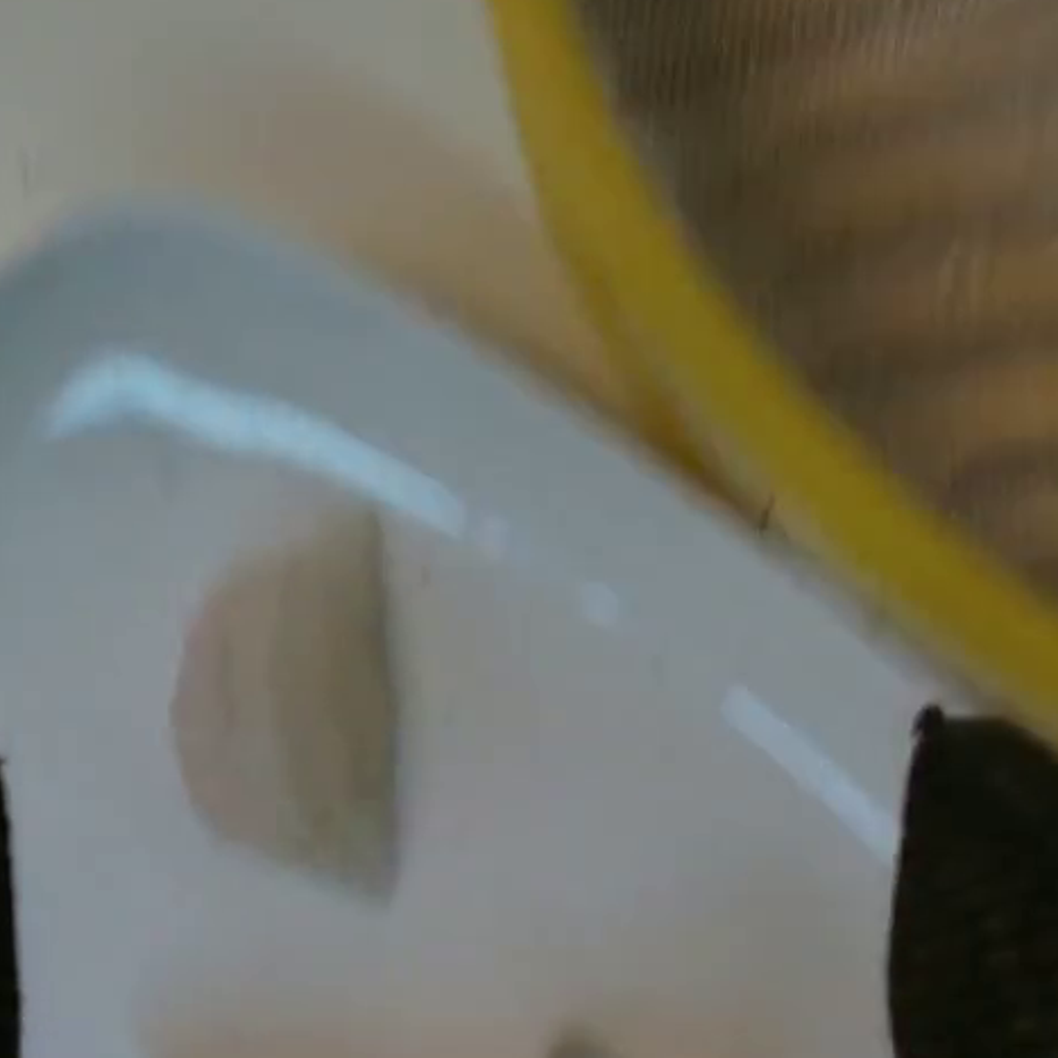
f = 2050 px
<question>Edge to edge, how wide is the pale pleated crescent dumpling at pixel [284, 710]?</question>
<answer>32 mm.</answer>
